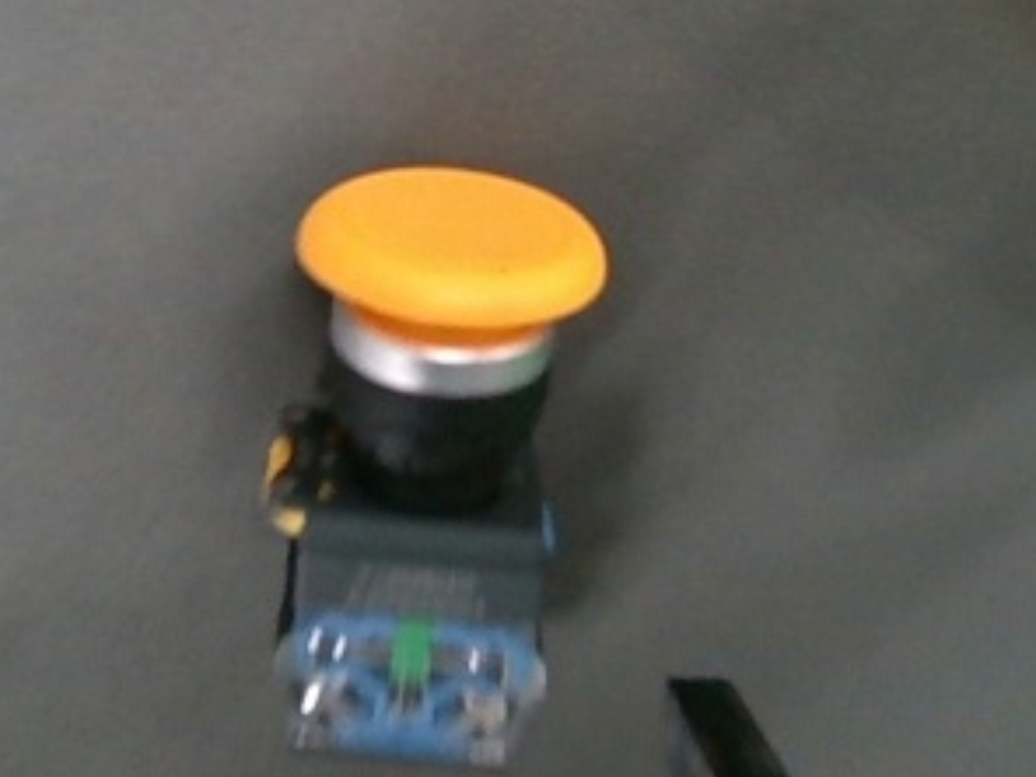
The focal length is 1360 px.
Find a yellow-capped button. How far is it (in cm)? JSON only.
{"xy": [439, 253], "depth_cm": 16.3}
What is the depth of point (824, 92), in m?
0.186
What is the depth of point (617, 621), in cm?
21.4
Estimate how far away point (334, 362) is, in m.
0.176
